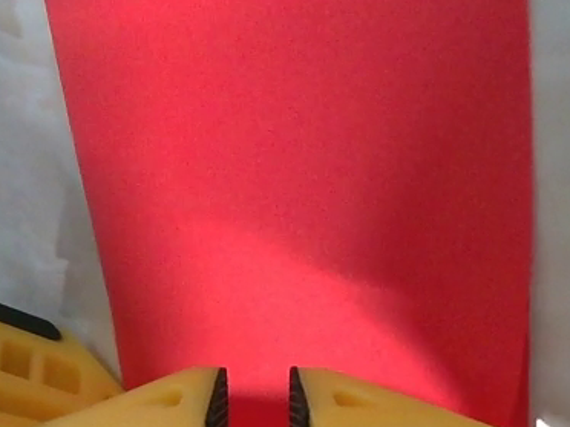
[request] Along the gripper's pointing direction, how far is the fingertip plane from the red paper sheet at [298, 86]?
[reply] About 1.3 in along the axis.
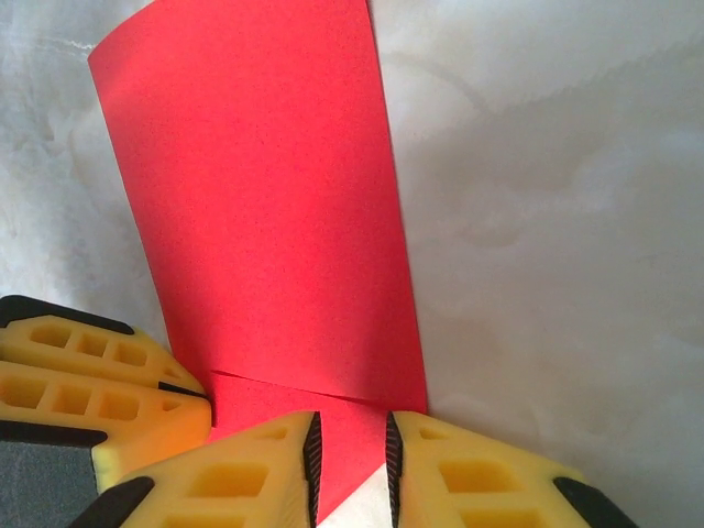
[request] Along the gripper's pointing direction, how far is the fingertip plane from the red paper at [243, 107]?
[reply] About 1.7 in along the axis.
